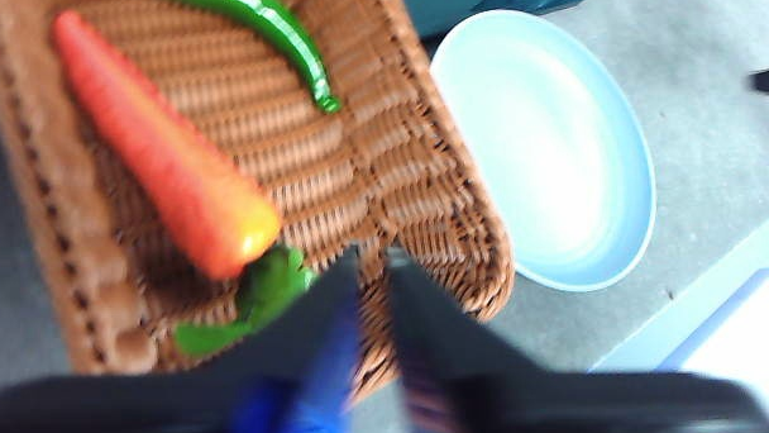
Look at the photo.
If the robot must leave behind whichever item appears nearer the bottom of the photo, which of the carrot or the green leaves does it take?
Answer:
the carrot
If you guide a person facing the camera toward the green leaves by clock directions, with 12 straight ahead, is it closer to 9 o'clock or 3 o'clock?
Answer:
3 o'clock
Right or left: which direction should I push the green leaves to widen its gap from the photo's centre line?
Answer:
left
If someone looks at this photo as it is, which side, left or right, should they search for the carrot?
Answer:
left
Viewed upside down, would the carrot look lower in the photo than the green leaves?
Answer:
yes
